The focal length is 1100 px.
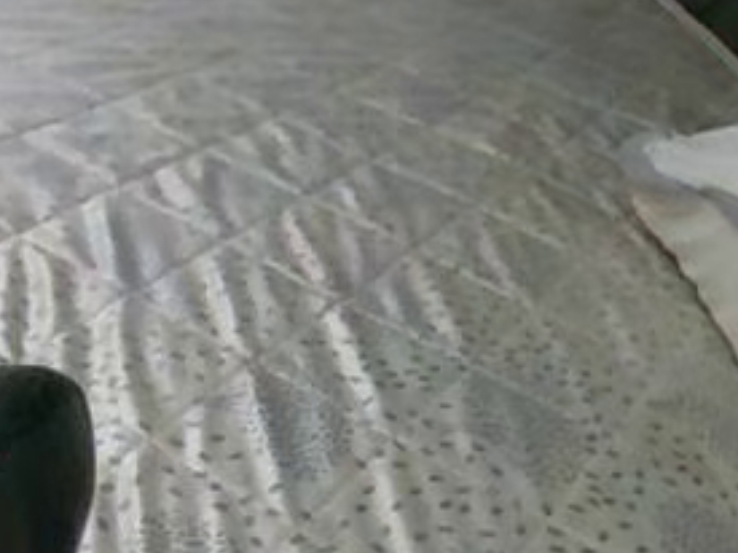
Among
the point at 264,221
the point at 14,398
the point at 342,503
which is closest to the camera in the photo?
the point at 14,398

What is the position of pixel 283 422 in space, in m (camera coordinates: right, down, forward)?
(-0.049, 0.084, 0.620)

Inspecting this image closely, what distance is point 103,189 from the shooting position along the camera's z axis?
78.1 centimetres

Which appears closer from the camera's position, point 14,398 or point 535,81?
point 14,398

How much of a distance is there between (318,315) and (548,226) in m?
0.246

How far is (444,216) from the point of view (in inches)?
33.35

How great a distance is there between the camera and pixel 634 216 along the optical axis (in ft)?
2.987

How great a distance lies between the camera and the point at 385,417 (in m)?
0.641

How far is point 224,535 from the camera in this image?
1.779ft

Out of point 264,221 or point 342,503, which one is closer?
point 342,503

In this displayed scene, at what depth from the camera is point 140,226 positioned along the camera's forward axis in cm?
75.2

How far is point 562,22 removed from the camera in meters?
1.233

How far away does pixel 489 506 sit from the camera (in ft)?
1.965

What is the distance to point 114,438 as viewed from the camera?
0.582 metres

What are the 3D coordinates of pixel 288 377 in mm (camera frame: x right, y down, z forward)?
(-49, 61, 653)

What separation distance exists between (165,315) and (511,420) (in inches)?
8.77

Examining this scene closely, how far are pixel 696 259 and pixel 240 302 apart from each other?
334 millimetres

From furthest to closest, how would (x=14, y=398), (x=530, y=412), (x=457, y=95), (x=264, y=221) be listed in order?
1. (x=457, y=95)
2. (x=264, y=221)
3. (x=530, y=412)
4. (x=14, y=398)

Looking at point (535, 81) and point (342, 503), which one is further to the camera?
point (535, 81)

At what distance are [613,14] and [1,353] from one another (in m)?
0.897

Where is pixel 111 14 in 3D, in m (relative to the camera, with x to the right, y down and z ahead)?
(-0.237, -0.238, 1.022)

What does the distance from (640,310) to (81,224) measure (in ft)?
1.313

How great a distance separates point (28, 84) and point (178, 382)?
14.58 inches
